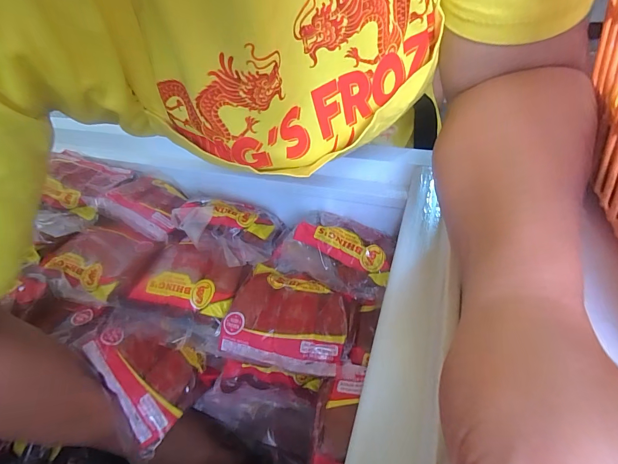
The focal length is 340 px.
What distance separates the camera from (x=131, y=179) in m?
0.489

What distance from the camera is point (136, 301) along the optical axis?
1.214 feet

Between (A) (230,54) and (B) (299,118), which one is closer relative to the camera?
(A) (230,54)

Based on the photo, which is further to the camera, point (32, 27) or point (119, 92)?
point (119, 92)

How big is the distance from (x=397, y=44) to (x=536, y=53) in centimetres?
9.0

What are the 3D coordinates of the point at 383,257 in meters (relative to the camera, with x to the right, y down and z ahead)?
(0.076, 0.026, 0.344)

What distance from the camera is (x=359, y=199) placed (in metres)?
0.400

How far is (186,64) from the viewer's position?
177 millimetres

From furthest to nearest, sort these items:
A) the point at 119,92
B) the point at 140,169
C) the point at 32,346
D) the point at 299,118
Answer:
the point at 140,169, the point at 32,346, the point at 299,118, the point at 119,92

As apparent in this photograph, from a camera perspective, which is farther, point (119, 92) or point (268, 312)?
point (268, 312)

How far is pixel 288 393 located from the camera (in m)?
0.343

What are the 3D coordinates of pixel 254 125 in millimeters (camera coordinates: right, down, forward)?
(-34, -66, 208)

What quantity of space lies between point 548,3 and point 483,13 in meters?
0.033

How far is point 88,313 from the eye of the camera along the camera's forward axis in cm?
37.2

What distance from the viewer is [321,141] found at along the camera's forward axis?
0.800 ft

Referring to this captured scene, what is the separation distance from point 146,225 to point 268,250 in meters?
0.163

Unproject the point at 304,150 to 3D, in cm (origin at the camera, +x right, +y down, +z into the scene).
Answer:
(-0.3, -5.9, 24.3)

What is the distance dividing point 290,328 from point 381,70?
0.223 m

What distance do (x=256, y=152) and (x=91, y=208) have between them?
33.3 cm

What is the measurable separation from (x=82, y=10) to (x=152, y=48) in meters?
0.033

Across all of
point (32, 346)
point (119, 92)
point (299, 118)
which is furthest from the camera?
point (32, 346)

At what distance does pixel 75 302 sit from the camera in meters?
0.384

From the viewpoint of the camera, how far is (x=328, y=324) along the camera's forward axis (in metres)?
0.308
